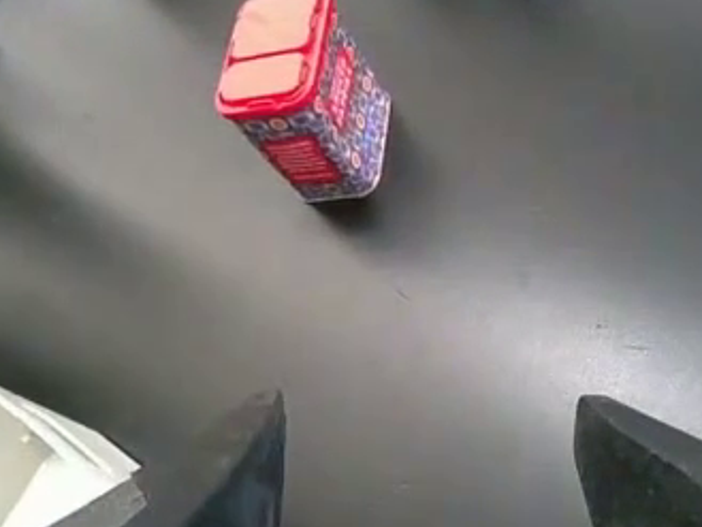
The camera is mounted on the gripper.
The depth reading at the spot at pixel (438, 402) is 11.6 inches.
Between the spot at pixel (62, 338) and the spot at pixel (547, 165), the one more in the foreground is the spot at pixel (547, 165).
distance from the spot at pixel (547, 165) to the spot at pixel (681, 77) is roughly 2.8 inches
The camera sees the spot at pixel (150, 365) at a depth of 14.6 inches.
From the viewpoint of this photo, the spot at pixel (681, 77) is 12.3 inches away.
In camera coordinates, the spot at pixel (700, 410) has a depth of 9.9 inches.
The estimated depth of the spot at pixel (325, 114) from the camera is 12.1 inches.
